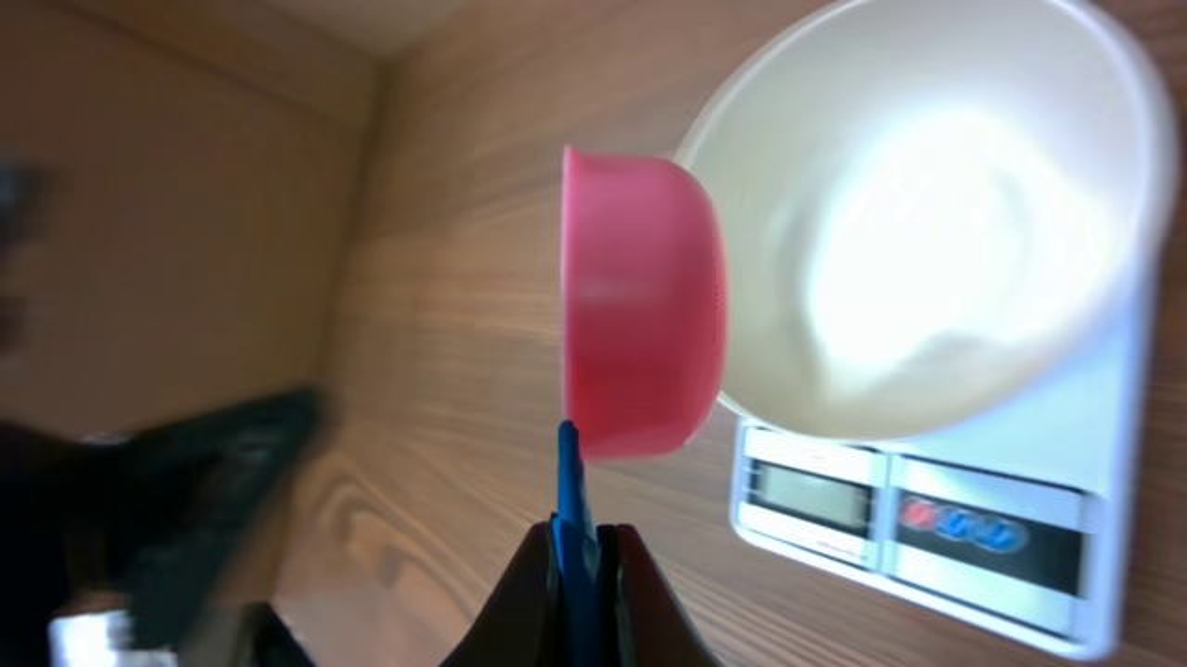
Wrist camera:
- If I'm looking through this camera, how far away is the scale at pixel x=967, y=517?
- approx. 24.0 cm
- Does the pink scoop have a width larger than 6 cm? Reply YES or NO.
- NO
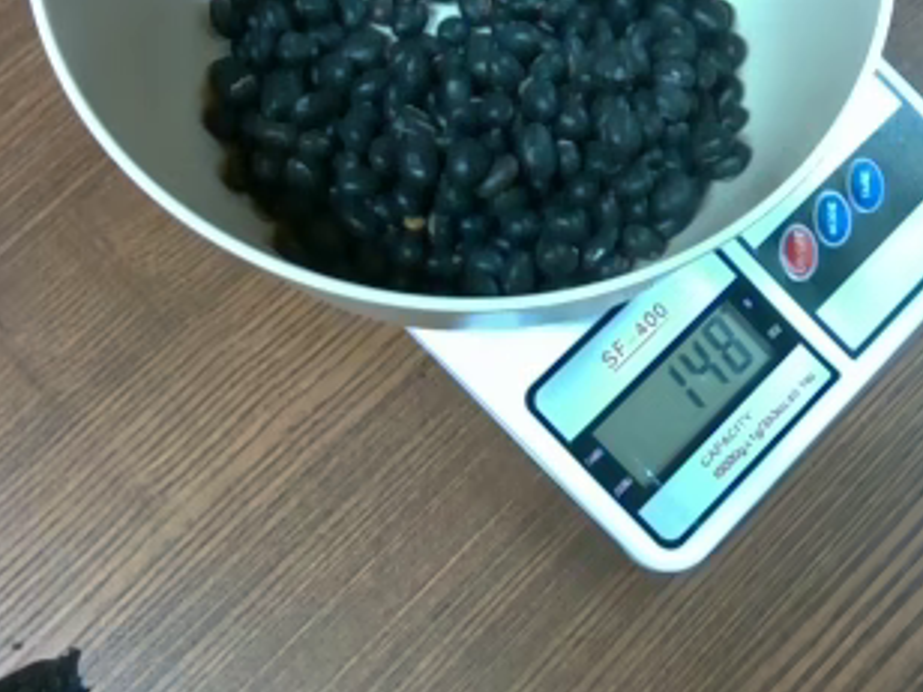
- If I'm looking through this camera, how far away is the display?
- approx. 25.8 cm
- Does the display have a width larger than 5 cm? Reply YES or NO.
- NO
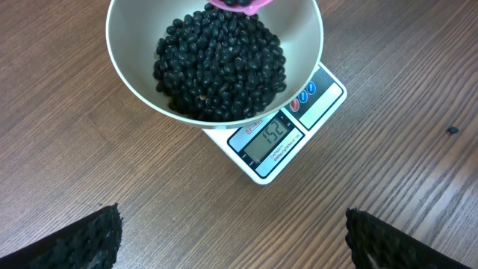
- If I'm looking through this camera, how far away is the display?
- approx. 25.6 cm
